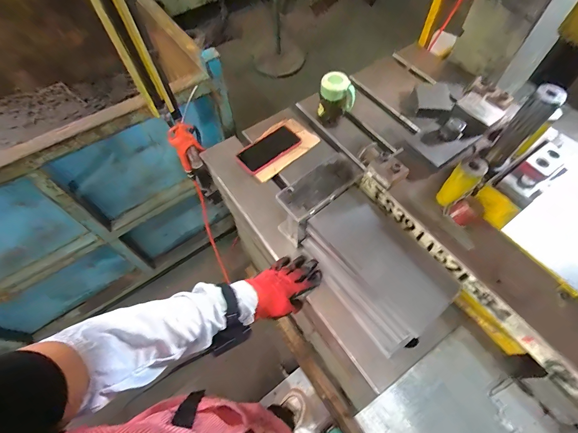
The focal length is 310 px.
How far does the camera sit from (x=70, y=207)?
1014 mm

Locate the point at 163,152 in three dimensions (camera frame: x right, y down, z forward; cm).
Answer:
(-43.1, -22.1, 105.6)

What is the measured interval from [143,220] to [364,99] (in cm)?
94.9

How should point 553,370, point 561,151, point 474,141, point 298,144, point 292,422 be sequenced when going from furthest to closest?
point 292,422
point 298,144
point 474,141
point 561,151
point 553,370

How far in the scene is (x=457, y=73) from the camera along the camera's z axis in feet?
2.974

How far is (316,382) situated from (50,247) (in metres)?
1.122

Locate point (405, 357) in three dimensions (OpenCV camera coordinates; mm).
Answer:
(209, 255, 553)

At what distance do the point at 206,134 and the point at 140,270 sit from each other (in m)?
0.804

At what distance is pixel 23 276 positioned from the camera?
1094 millimetres

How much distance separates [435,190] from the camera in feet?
1.882

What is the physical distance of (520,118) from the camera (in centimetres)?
46.5

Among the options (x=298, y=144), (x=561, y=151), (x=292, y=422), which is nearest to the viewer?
(x=561, y=151)

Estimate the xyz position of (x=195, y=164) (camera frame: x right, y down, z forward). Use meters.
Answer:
(-0.236, -0.132, 0.779)

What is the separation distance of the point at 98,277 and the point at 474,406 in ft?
4.634

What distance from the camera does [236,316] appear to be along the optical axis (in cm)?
48.1

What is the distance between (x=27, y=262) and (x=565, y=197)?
4.852 ft

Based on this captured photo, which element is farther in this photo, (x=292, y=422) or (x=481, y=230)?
(x=292, y=422)

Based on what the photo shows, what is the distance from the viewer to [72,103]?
156.1 cm

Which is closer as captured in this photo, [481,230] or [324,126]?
[481,230]

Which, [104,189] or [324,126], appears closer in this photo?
[324,126]

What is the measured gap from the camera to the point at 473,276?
500mm

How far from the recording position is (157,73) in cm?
66.1

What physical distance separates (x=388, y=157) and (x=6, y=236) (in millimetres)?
1172
